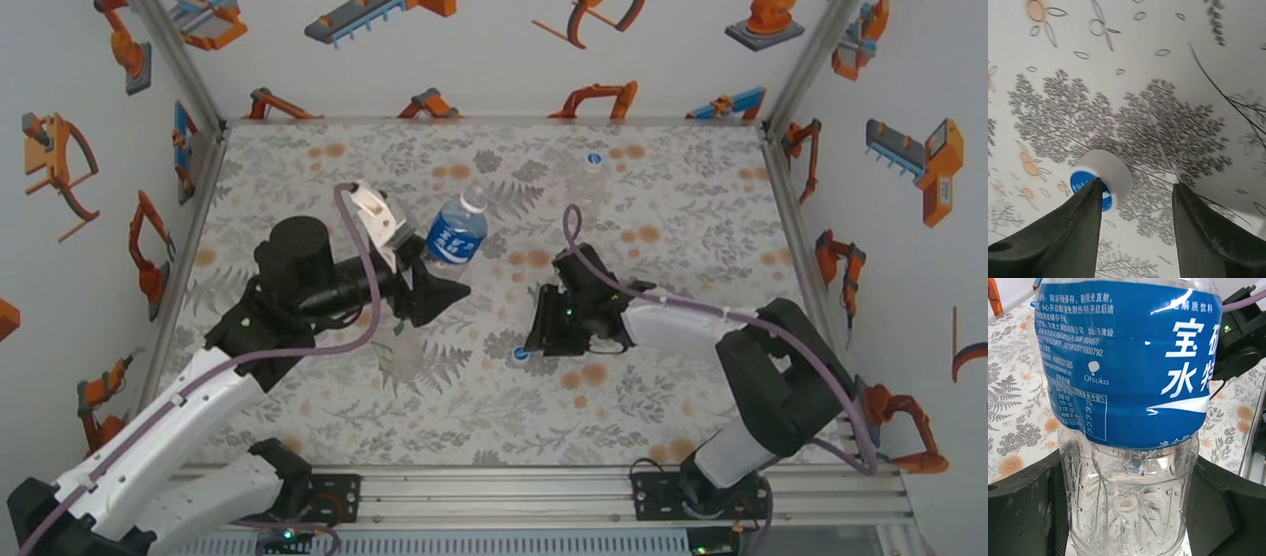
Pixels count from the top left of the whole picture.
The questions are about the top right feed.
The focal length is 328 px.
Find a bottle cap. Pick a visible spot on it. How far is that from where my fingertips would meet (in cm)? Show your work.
Where the fingertips would meet: pixel (1136, 187), depth ≈ 14.9 cm
Bottle cap: pixel (1103, 174), depth ≈ 15.5 cm
Forward = object depth − fingertip depth = 15.5 − 14.9 = 0.6 cm
Right of the fingertips ≈ -1.6 cm
Down from the fingertips ≈ -0.6 cm
Straight-line distance = √(forward² + right² + down²) = √(0.6² + (-1.6)² + (-0.6)²) = 1.8 cm
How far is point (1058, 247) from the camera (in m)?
0.073
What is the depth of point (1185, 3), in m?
0.109
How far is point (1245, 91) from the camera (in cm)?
11.4
